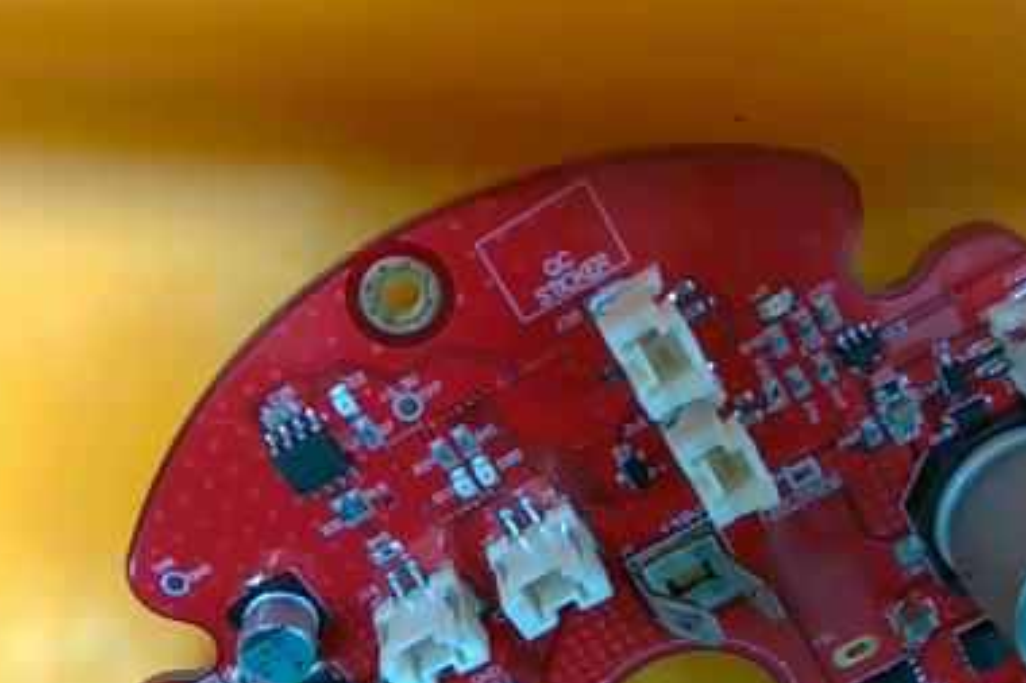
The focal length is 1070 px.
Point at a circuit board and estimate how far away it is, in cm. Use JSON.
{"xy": [341, 452], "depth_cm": 8.6}
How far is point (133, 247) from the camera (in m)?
0.09
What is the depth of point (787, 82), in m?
0.08
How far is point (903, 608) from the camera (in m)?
0.10
